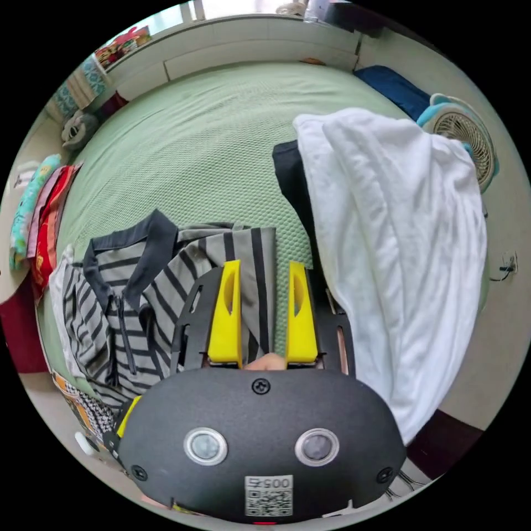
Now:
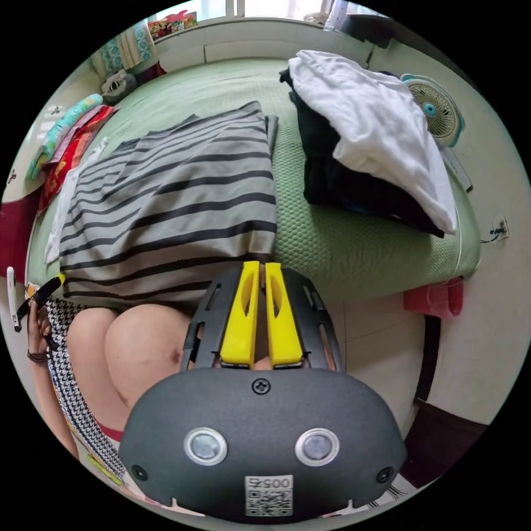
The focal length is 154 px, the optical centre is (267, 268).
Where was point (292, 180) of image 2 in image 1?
hidden
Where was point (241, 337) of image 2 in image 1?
moved
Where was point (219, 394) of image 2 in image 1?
on the gripper
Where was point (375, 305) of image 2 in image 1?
hidden
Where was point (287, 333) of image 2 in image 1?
moved
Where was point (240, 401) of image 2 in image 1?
on the gripper
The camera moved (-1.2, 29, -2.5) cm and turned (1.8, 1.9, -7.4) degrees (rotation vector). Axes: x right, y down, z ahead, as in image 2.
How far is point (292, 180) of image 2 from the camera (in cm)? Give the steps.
Match in image 1: hidden, so can't triangulate
Depth by eye ≈ 19.2 cm
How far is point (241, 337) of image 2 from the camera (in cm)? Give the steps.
Match in image 1: it moved, so can't triangulate
Depth by eye ≈ 6.8 cm
